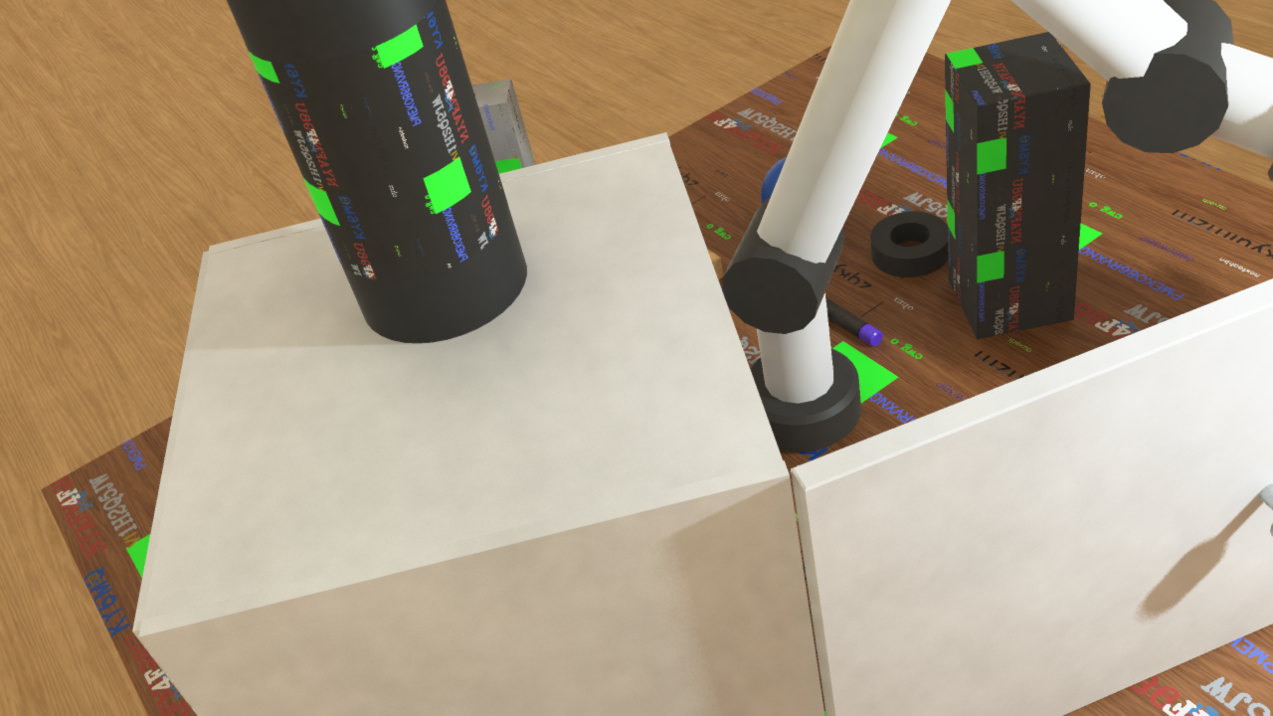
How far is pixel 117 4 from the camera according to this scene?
353.7 cm

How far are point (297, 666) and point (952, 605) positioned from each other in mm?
297

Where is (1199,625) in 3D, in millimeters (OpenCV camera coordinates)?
(307, 145, 667)

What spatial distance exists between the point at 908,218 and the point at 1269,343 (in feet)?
1.59

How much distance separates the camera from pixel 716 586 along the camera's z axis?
21.01 inches

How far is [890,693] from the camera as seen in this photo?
0.60m

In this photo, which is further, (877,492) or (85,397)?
(85,397)

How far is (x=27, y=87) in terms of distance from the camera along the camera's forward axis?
10.574 ft

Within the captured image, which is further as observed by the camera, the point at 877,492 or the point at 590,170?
the point at 590,170

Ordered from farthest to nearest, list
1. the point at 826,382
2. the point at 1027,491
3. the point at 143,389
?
the point at 143,389
the point at 826,382
the point at 1027,491

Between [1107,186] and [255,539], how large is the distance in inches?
30.47

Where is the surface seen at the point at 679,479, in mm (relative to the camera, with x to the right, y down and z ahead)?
(18, 50, 505)

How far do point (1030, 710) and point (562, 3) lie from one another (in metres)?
2.60

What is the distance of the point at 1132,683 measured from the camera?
0.68m

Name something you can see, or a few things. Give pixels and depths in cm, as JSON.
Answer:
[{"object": "box", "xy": [1014, 182], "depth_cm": 82.1}]

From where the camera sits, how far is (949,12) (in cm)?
262.9

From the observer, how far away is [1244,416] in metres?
0.56

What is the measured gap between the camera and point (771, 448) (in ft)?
1.67
